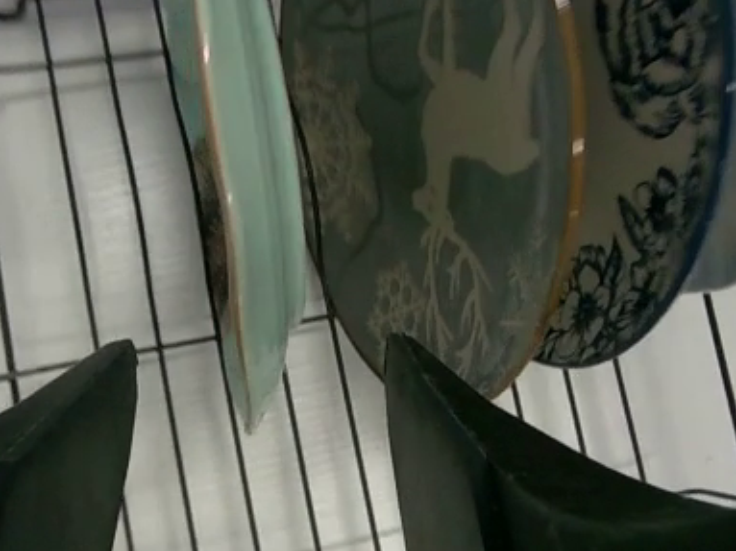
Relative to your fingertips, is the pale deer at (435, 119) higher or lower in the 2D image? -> higher
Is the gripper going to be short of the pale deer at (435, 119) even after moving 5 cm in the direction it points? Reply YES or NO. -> YES
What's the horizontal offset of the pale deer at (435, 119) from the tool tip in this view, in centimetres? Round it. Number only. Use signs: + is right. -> 6
